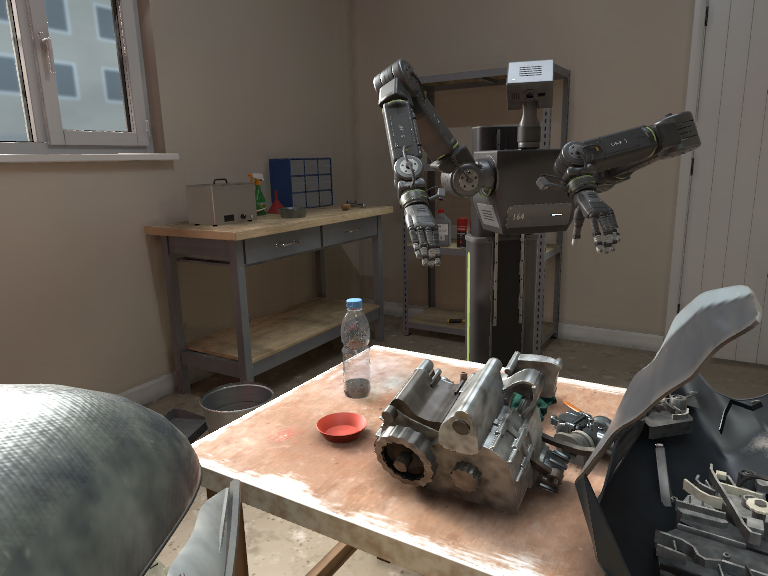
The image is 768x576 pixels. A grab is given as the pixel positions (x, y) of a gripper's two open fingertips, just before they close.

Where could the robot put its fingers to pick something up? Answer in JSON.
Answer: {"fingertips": [[318, 442], [366, 439]]}

